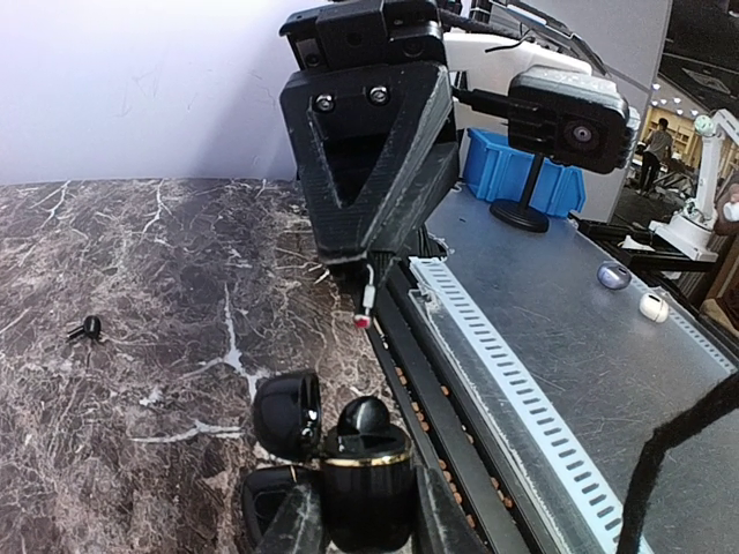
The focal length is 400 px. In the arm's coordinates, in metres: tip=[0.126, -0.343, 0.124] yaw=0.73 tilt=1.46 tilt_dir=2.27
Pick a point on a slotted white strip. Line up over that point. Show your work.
Slotted white strip: pixel (589, 489)
Where the gripper would land: (369, 488)
Gap right in the image ≈ 0.176 m
Gap up in the image ≈ 0.059 m
Image right, in the arm's axes = (cos(yaw), sin(yaw)) = (cos(0.73), sin(0.73)) = (0.745, 0.667)
Image up, in the arm's axes = (-sin(yaw), cos(yaw)) = (-0.667, 0.745)
Move = gap right * image right + gap up * image up = 0.176 * (0.745, 0.667) + 0.059 * (-0.667, 0.745) = (0.092, 0.161) m
Target = tip + move = (0.126, -0.343) + (0.092, 0.161) = (0.218, -0.182) m
Length of the move = sqrt(0.092^2 + 0.161^2) = 0.185 m
Lined up already (within 0.02 m)? 0.185 >= 0.02, so no
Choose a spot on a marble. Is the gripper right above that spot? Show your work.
Marble: pixel (129, 444)
Where the gripper would land: (369, 488)
Gap right in the image ≈ -0.126 m
Gap up in the image ≈ 0.067 m
Image right, in the arm's axes = (cos(yaw), sin(yaw)) = (cos(0.73), sin(0.73)) = (0.745, 0.667)
Image up, in the arm's axes = (-sin(yaw), cos(yaw)) = (-0.667, 0.745)
Move = gap right * image right + gap up * image up = -0.126 * (0.745, 0.667) + 0.067 * (-0.667, 0.745) = (-0.139, -0.034) m
Target = tip + move = (0.126, -0.343) + (-0.139, -0.034) = (-0.013, -0.377) m
Length of the move = sqrt((-0.139)^2 + (-0.034)^2) = 0.143 m
Lined up (within 0.02 m)? 0.143 >= 0.02, so no
